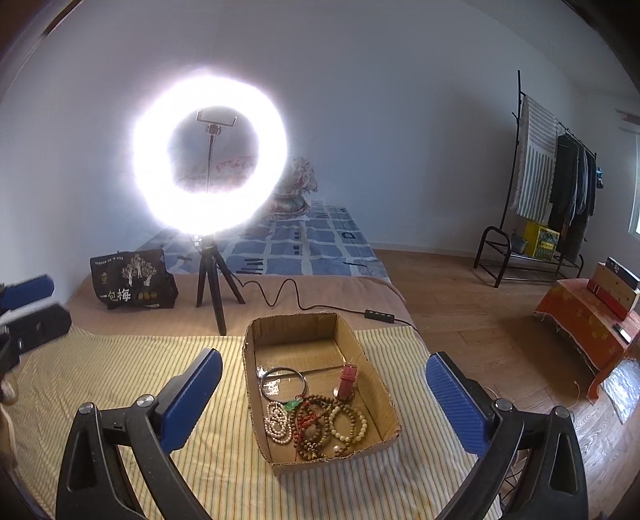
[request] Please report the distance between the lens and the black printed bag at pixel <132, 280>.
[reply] 0.454 metres
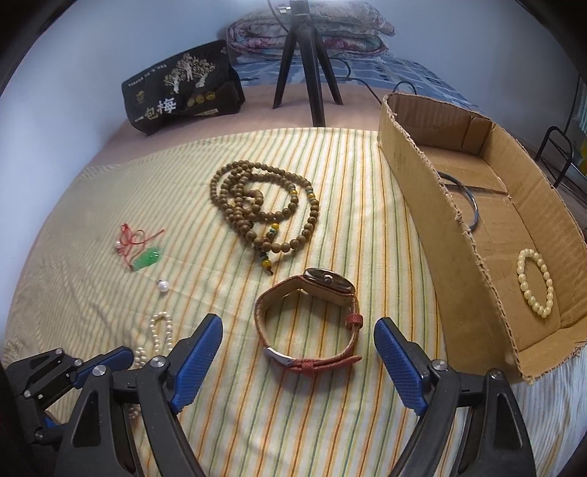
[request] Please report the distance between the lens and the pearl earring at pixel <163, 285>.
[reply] 0.148 metres
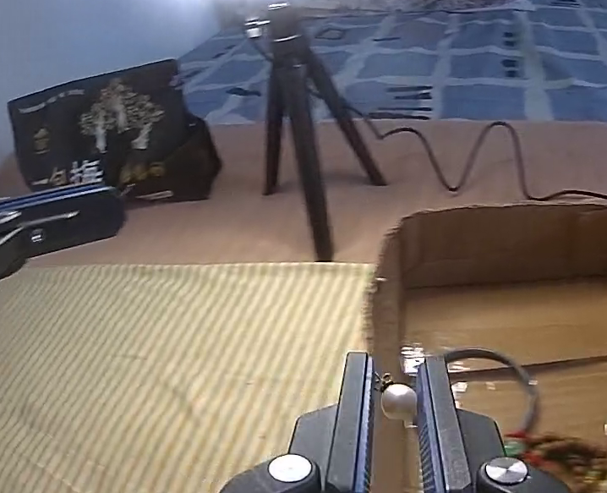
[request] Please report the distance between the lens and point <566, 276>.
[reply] 0.330 metres
